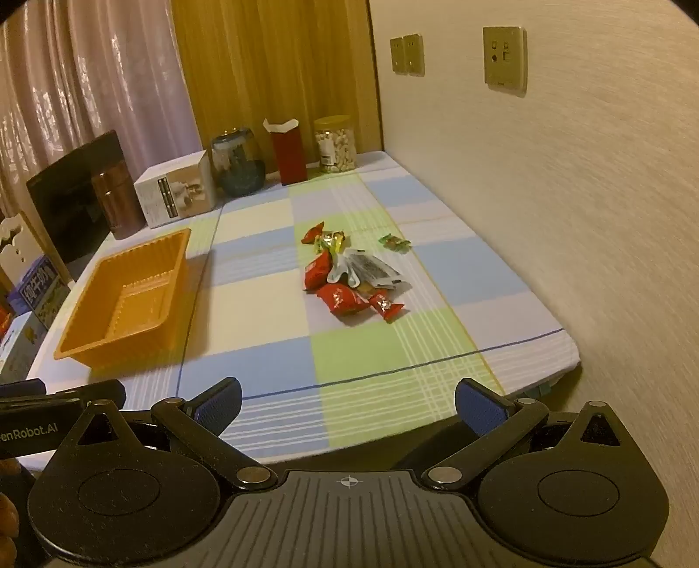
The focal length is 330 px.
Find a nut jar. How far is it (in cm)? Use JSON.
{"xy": [333, 133], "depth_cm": 73.1}
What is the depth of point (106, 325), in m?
0.458
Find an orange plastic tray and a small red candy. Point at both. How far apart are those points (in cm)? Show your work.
Orange plastic tray: pixel (122, 318), depth: about 47.1 cm
Small red candy: pixel (340, 298), depth: about 39.0 cm
Difference across the image: about 38.5 cm
Depth difference = 47.1 - 39.0 = 8.1 cm
Straight-line distance = sqrt(difference across the image^2 + depth difference^2) = sqrt(38.5^2 + 8.1^2) = 39.3 cm
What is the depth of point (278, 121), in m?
0.783
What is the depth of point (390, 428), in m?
0.289
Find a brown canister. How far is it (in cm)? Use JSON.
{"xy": [115, 192], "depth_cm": 65.3}
